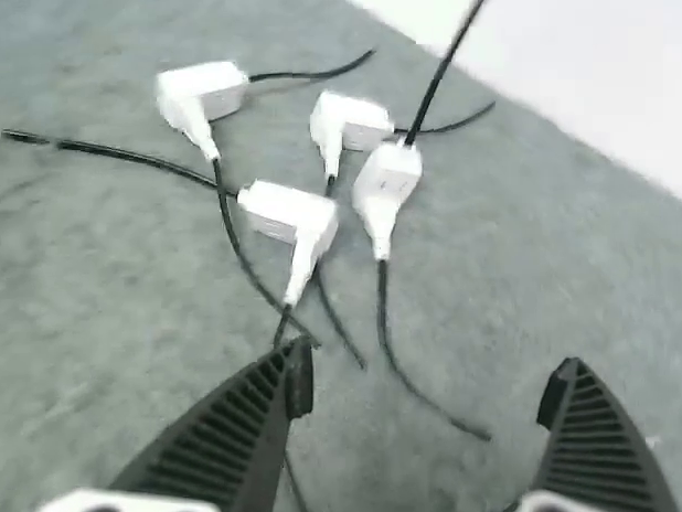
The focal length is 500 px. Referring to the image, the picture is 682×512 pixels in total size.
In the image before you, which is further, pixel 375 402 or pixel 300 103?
pixel 300 103

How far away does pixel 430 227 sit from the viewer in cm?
31.6

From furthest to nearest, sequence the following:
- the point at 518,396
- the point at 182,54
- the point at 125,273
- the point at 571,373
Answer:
the point at 182,54 > the point at 518,396 > the point at 125,273 > the point at 571,373

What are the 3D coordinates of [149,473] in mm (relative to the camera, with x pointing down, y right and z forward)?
(34, -30, 80)

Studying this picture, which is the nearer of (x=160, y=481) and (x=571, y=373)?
(x=160, y=481)

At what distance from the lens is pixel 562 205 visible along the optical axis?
0.362 metres

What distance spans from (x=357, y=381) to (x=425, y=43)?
28.4 cm

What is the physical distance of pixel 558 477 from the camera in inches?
3.20

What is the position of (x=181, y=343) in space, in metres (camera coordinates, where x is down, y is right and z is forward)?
(0.041, -0.075, 0.238)

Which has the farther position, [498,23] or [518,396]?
[498,23]

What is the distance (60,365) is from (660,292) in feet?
1.221

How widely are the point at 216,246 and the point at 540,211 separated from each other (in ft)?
0.746

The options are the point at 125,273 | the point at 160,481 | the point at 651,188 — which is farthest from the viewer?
the point at 651,188

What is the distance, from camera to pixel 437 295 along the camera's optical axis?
29.3 centimetres

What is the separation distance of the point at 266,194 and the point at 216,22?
0.155 m

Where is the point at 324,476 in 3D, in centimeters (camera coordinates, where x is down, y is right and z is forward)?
(10.0, -0.7, 22.8)

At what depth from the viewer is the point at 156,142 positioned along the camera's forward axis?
28.4 cm

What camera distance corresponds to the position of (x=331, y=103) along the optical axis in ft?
1.019

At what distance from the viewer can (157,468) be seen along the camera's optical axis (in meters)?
0.081

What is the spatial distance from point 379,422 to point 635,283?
0.731 ft

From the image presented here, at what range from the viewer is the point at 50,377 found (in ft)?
0.709

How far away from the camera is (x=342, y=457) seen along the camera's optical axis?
0.233 meters

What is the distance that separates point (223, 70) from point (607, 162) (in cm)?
30.6
